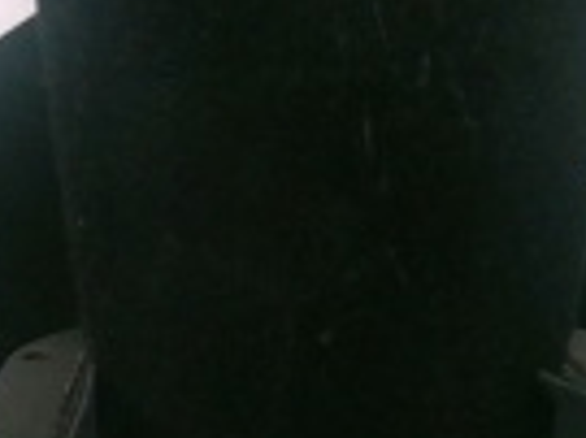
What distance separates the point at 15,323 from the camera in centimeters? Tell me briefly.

Depth: 11.0 cm.

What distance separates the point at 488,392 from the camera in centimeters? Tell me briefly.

Depth: 7.9 cm.

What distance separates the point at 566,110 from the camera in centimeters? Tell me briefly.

Depth: 7.6 cm.

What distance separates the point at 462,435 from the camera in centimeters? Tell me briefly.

Depth: 8.0 cm.

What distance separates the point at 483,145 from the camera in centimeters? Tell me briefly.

Depth: 7.6 cm.

